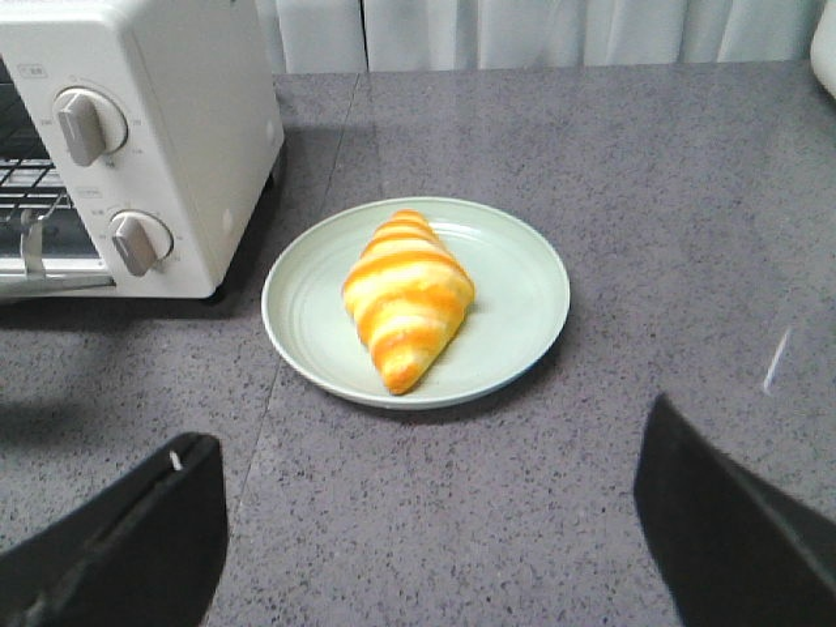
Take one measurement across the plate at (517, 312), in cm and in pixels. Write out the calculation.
Actual span ≈ 19.2 cm
Edge pixels: (261, 303), (568, 303)
Span in the image = 568 - 261 = 307 px
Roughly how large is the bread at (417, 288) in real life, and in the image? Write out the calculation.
Actual span ≈ 7.6 cm
Edge pixels: (358, 335), (455, 260)
Span in the image = √((455 - 358)² + (335 - 260)²) = 123 px
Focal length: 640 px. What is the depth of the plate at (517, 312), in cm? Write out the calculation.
Depth = focal length × actual span / span in the image = 640 × 19.2 / 307 = 40.0 cm
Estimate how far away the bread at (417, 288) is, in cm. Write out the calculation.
Depth = focal length × actual span / span in the image = 640 × 7.6 / 123 = 39.5 cm
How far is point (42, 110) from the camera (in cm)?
32.9
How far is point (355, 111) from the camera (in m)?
0.658
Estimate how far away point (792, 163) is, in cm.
54.5
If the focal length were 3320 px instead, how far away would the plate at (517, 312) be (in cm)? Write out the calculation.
Depth = focal length × actual span / span in the image = 3320 × 19.2 / 307 = 207.6 cm
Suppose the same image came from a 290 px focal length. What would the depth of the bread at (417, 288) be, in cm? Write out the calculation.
Depth = focal length × actual span / span in the image = 290 × 7.6 / 123 = 17.9 cm
